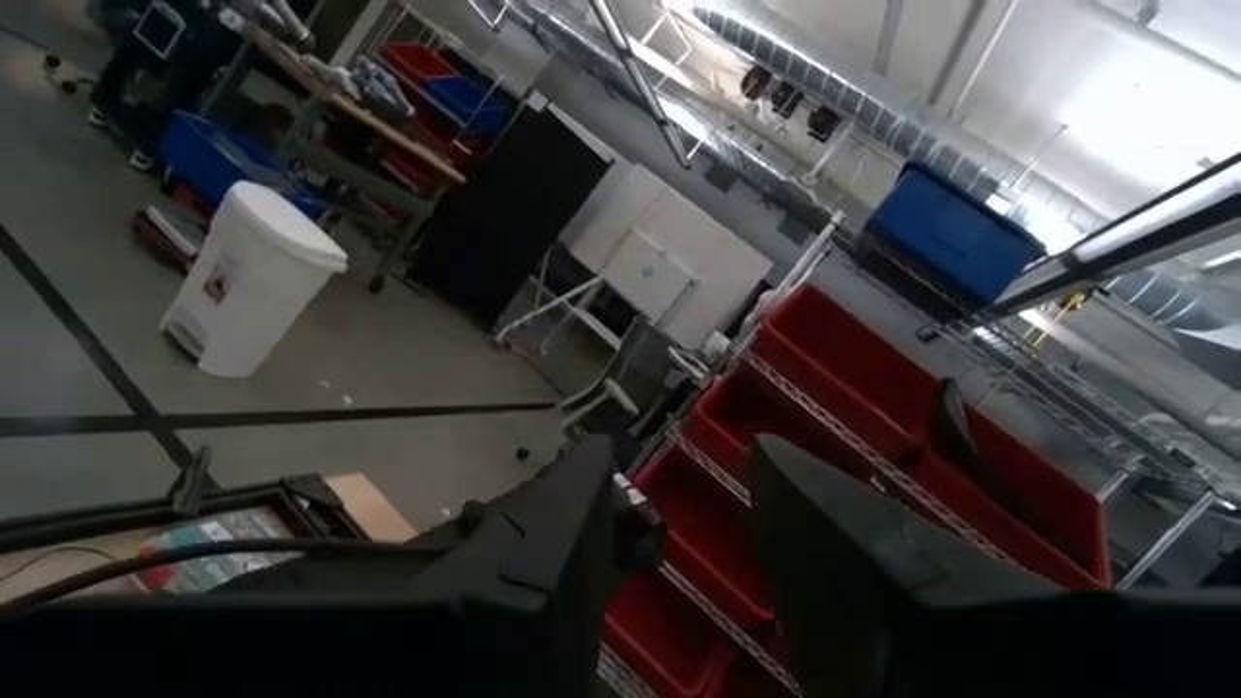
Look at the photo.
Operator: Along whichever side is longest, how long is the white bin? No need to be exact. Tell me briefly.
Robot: Based on the photo, the length of the white bin is estimated at 0.7m.
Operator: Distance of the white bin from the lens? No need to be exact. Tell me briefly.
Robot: The distance between the lens and the white bin is 2.2m.
